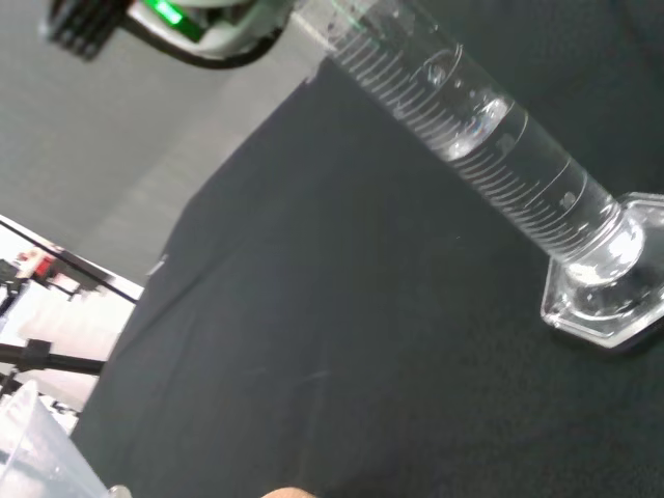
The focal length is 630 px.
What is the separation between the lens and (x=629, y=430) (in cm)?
18.5

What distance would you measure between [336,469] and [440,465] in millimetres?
65

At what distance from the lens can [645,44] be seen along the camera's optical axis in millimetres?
294

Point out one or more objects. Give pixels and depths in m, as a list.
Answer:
- cylinder (488, 155): 0.188 m

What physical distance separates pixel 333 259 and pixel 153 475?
0.203 meters

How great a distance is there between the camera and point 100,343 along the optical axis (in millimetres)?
2643

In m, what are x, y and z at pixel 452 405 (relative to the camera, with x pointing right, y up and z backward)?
(0.046, -0.061, -0.250)

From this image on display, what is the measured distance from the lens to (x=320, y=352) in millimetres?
364

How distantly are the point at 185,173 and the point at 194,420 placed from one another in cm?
181.8

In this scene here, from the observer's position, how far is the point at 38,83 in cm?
196.6

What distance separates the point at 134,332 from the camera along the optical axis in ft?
2.534

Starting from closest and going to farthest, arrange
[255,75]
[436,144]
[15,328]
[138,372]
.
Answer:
[436,144] < [138,372] < [255,75] < [15,328]

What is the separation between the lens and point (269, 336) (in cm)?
43.6

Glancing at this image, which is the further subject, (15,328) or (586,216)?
(15,328)

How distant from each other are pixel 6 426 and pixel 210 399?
0.858 ft

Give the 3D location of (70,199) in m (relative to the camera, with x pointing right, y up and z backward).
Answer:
(-0.985, 0.188, -2.377)

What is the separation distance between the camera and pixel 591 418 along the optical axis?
0.198m

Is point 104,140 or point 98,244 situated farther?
point 98,244
